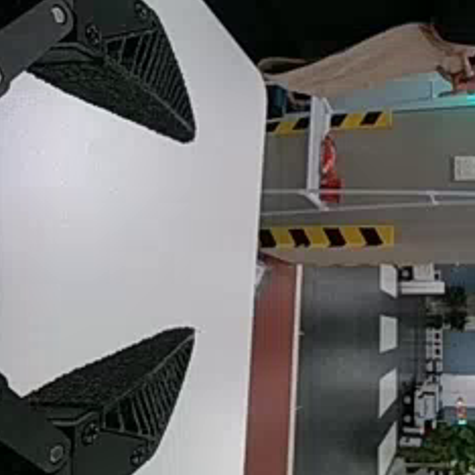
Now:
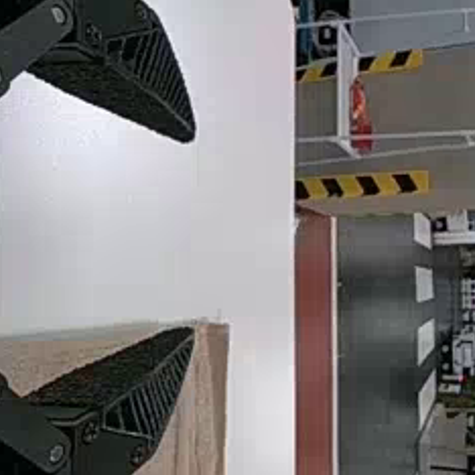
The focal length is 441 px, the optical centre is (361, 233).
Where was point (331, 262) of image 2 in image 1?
[295, 311]
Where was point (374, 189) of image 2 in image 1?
[340, 241]
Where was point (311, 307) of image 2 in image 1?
[271, 356]
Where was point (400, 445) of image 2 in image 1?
out of view
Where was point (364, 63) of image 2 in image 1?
[336, 120]
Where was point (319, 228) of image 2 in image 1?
[284, 276]
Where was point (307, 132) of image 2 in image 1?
[277, 185]
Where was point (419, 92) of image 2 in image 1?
[387, 151]
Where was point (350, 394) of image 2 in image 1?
[306, 449]
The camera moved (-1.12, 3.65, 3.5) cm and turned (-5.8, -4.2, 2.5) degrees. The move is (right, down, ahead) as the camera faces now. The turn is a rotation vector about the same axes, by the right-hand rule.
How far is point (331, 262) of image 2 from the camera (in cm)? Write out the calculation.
In image 1: (295, 311)
Lens distortion: small
Corrected for the turn = (295, 311) rotated by (5.8, 4.2, -2.5) degrees = (331, 267)
Disparity in y = 267 - 262 = 5 px, too small to triangulate
Depth by eye ~ 316.3 cm
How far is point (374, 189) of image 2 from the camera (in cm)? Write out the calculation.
In image 1: (340, 241)
Lens distortion: small
Corrected for the turn = (340, 241) rotated by (5.8, 4.2, -2.5) degrees = (372, 196)
Disparity in y = 196 - 189 = 7 px, too small to triangulate
Depth by eye ~ 222.1 cm
